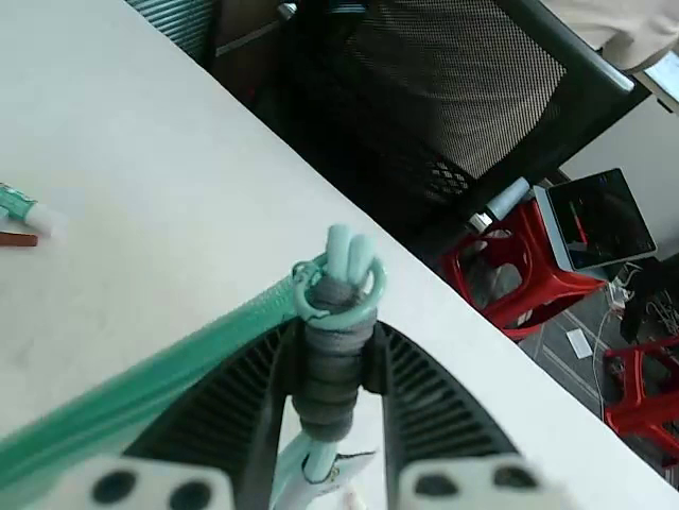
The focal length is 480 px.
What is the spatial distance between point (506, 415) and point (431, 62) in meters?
0.47

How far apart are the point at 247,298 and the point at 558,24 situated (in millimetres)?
431

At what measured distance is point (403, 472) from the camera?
0.08 metres

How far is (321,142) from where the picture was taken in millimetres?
838

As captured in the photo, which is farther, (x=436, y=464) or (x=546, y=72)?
(x=546, y=72)

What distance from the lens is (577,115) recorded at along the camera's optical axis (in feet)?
1.84

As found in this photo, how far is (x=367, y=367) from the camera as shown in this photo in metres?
0.13

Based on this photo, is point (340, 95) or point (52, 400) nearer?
point (52, 400)

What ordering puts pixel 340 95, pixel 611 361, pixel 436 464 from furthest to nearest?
pixel 611 361 > pixel 340 95 > pixel 436 464

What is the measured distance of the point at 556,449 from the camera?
1.810 ft

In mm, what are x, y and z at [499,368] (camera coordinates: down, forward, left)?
(131, 558, -173)

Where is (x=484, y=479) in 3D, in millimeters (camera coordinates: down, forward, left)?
(36, 76, -21)

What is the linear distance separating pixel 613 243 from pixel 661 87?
45.0 cm

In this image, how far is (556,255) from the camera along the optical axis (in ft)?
4.02

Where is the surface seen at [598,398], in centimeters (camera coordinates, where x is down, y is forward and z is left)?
(55.7, 186.6, -96.3)

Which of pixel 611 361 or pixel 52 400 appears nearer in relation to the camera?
pixel 52 400

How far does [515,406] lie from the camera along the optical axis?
54.5cm

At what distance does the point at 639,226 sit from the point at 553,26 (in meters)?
0.87

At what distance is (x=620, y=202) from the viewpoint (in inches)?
48.86

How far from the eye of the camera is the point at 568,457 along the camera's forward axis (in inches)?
21.90

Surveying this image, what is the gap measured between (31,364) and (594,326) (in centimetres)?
214.7

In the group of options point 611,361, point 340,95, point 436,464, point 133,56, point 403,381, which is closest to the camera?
point 436,464

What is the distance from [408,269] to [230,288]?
8.31 inches
